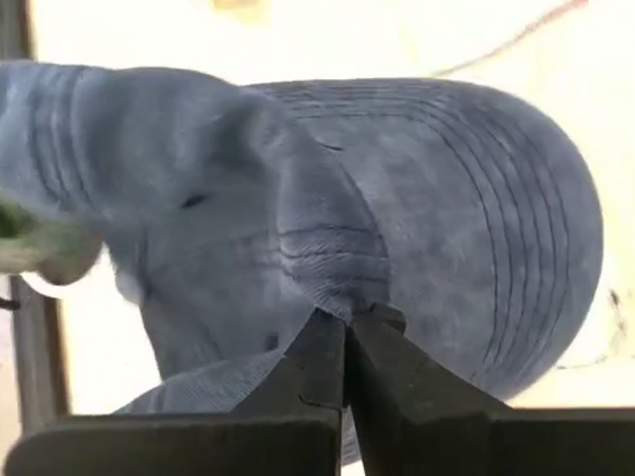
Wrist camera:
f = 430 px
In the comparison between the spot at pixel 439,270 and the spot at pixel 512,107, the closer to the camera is the spot at pixel 439,270.
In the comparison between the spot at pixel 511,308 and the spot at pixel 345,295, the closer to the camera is the spot at pixel 345,295.
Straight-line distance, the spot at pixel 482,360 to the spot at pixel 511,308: 0.7 in.
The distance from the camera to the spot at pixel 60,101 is 4.3 in.
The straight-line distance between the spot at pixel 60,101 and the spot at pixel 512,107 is 5.3 in.
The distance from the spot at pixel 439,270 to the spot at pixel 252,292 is 2.2 in.
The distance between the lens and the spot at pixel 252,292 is 5.1 in.
